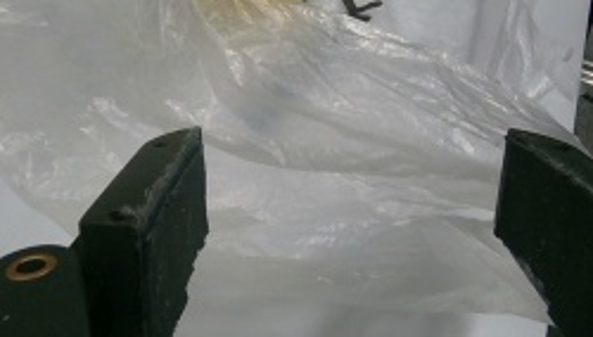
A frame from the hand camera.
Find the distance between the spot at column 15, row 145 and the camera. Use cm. That's 15.0 cm.
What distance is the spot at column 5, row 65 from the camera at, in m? 0.145 m or so.
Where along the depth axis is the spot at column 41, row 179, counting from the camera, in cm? It's roughly 15.3 cm from the lens.
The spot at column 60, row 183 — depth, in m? It's 0.154 m away.
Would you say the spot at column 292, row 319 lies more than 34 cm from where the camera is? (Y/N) N
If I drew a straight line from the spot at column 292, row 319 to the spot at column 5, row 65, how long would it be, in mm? The distance is about 126 mm.
